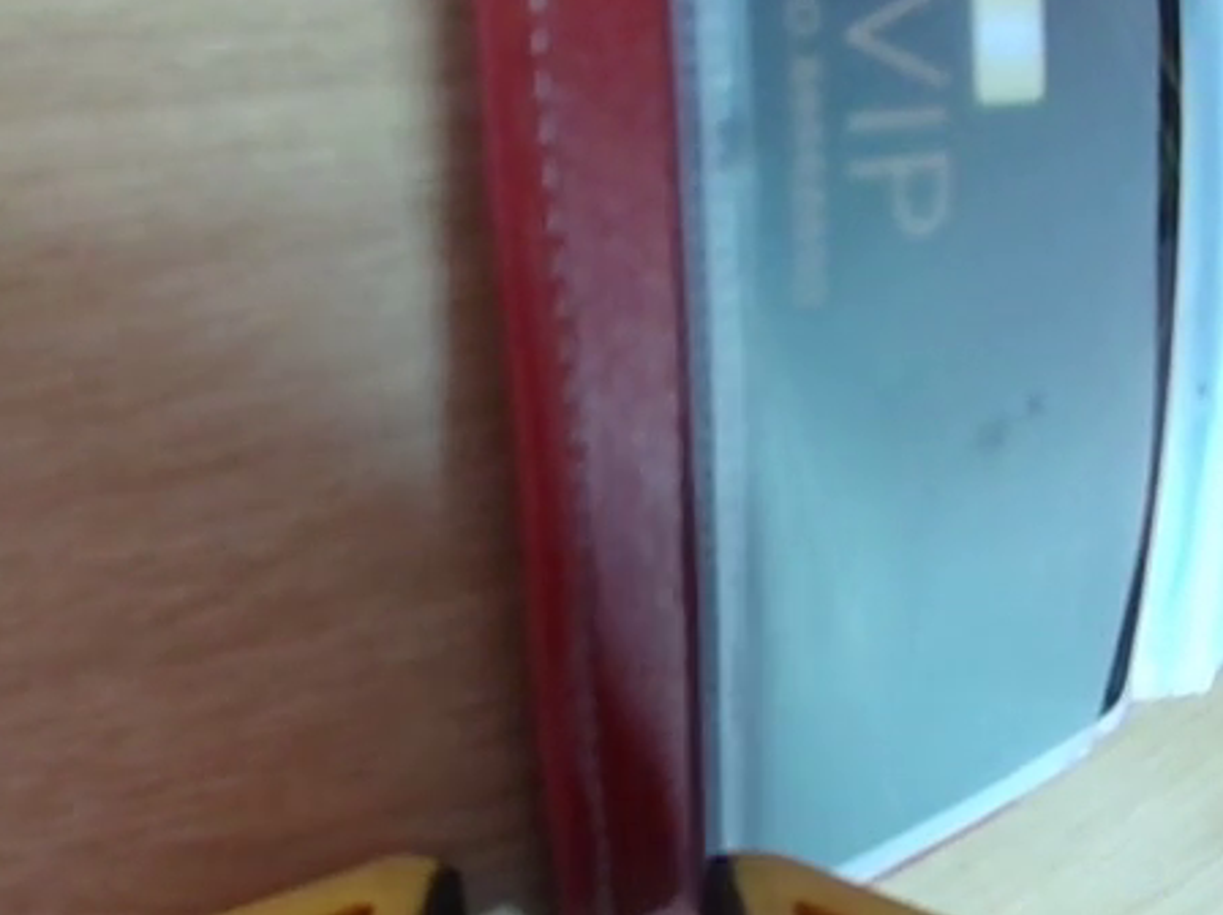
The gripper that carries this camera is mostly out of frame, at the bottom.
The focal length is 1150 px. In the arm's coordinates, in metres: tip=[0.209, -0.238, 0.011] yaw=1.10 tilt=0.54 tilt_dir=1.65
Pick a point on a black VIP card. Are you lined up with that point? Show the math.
Black VIP card: at (949, 355)
Going straight down, the gripper lands at: (583, 889)
Error right in the picture ≈ 0.033 m
Error up in the picture ≈ 0.045 m
Picture right, in the arm's axes = (cos(yaw), sin(yaw)) = (cos(1.10), sin(1.10)) = (0.454, 0.891)
Picture up, in the arm's axes = (-sin(yaw), cos(yaw)) = (-0.891, 0.454)
Move = error right · picture right + error up · picture up = 0.033 · (0.454, 0.891) + 0.045 · (-0.891, 0.454) = (-0.025, 0.050) m
Goal = tip + move = (0.209, -0.238) + (-0.025, 0.050) = (0.184, -0.188) m
Length of the move = √((-0.025)² + 0.050²) = 0.056 m
Lined up (within 0.02 m)? 0.056 ≥ 0.02, so no
